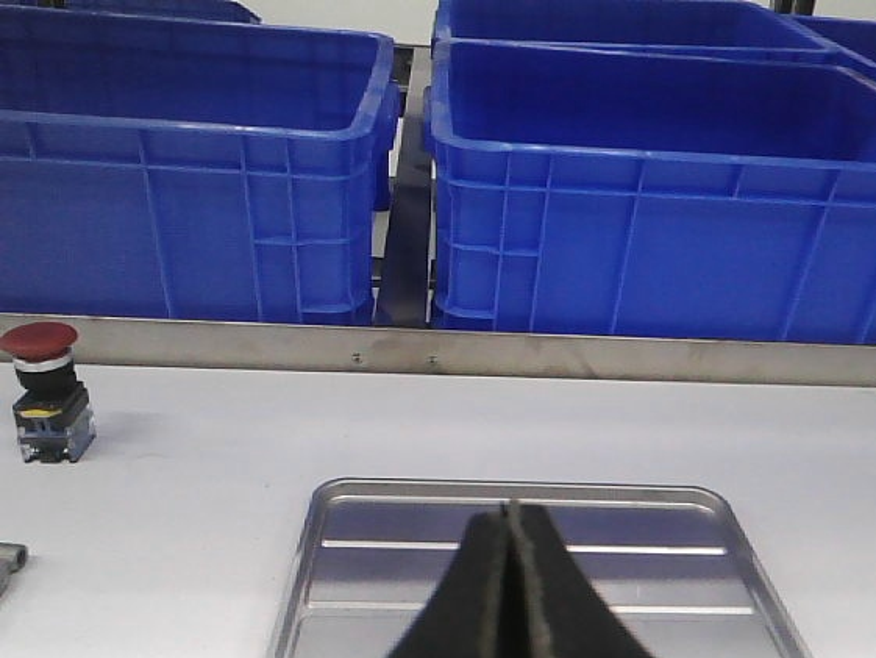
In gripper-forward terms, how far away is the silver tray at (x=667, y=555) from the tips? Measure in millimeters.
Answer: 252 mm
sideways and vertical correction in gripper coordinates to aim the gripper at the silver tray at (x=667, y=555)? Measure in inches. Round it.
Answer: 3 in to the right, 7 in down
